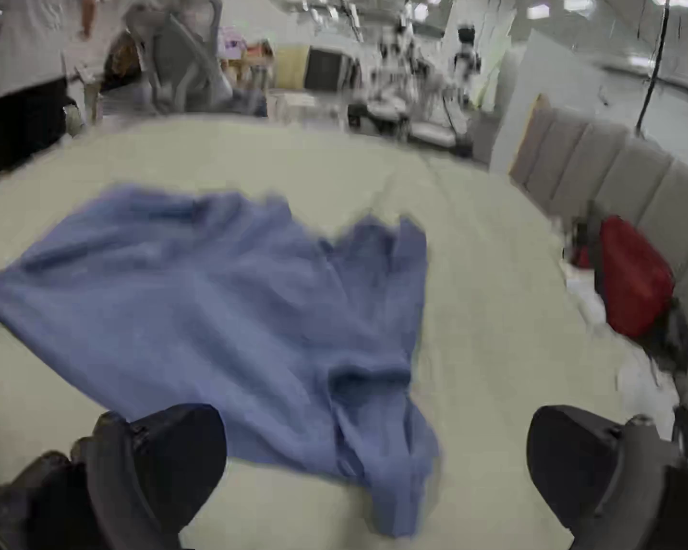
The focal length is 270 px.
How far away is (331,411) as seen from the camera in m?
0.20

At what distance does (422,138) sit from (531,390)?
2.78m

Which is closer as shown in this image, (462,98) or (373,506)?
(373,506)

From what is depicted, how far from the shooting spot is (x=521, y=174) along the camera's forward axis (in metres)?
0.82

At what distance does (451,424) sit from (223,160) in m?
0.65

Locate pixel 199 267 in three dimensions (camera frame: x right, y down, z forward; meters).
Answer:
(-0.165, -0.009, 0.286)

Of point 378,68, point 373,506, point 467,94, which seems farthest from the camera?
point 378,68

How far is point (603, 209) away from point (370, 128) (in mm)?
3327

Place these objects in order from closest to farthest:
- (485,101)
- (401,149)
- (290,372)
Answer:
(290,372)
(401,149)
(485,101)

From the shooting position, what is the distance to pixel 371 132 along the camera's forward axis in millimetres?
3280

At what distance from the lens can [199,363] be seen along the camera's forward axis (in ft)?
0.69

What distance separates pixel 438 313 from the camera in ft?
1.01

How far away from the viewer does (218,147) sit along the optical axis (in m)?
0.63

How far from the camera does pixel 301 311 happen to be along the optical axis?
0.839 ft

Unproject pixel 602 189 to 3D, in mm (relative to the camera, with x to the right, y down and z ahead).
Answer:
(630, -216, 443)

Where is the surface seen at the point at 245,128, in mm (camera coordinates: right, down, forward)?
(-346, -488, 807)

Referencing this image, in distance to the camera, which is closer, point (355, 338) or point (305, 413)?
point (305, 413)

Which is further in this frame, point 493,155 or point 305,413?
point 493,155

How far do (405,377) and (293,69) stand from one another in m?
7.97

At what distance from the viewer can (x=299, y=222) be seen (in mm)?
405

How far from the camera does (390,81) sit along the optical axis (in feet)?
9.63

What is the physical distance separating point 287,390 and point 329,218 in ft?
0.94

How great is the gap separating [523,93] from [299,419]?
3.23 m
